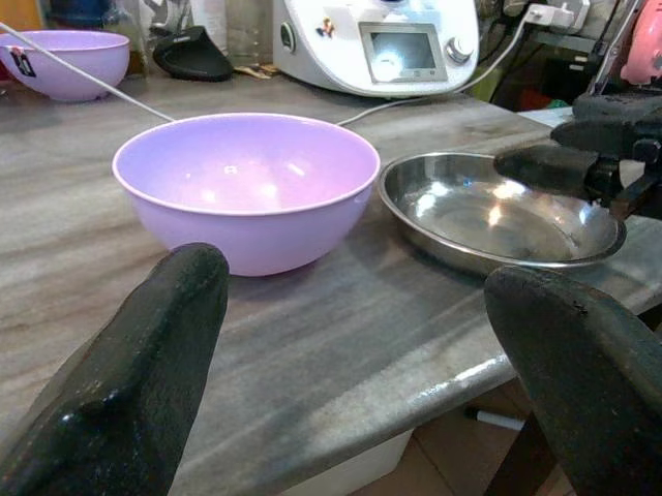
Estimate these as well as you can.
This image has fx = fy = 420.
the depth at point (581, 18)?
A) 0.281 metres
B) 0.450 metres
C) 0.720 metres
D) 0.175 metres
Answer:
C)
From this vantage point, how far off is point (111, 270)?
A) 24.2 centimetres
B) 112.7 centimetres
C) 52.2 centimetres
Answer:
A)
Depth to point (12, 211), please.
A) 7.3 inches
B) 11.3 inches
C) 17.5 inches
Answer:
B)
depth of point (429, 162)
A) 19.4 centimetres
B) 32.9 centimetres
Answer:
B)
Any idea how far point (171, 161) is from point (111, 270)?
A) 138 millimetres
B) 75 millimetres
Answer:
B)
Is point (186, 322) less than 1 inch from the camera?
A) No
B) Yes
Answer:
A)
